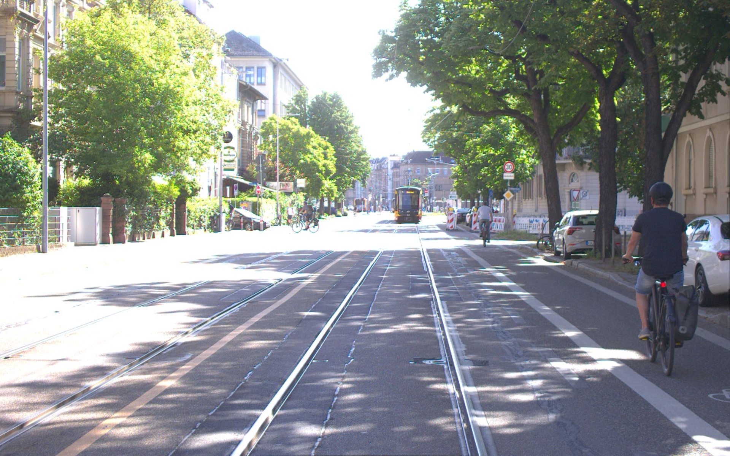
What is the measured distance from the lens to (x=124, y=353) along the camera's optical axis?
13584mm

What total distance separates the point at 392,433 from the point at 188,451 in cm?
147

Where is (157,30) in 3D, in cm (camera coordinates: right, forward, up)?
(-794, 5045, 742)

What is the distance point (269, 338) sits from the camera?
49.7ft

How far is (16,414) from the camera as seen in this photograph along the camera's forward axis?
9657 millimetres

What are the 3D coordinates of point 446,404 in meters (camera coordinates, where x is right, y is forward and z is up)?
(0.66, 10.17, -1.41)

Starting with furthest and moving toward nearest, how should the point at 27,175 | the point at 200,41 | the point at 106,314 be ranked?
the point at 200,41
the point at 27,175
the point at 106,314

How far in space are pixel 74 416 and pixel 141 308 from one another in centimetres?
985

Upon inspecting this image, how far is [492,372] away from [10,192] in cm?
2565

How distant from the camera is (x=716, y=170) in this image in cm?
4177

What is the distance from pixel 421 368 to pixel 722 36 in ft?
58.5

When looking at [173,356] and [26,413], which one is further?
[173,356]

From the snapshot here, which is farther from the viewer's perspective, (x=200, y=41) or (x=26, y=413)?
(x=200, y=41)

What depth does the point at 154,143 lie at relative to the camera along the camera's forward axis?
49.5 meters

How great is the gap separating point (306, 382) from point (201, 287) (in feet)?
42.8

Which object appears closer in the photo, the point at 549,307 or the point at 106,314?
the point at 106,314

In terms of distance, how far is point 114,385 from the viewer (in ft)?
36.8

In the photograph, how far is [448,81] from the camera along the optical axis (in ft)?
157

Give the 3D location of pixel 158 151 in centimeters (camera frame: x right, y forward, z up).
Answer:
(-766, 4886, 267)

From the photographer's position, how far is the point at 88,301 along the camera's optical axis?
2071cm

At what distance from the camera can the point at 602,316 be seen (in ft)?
61.8

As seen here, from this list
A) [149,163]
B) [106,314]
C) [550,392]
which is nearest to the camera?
[550,392]

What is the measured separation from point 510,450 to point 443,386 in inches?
117
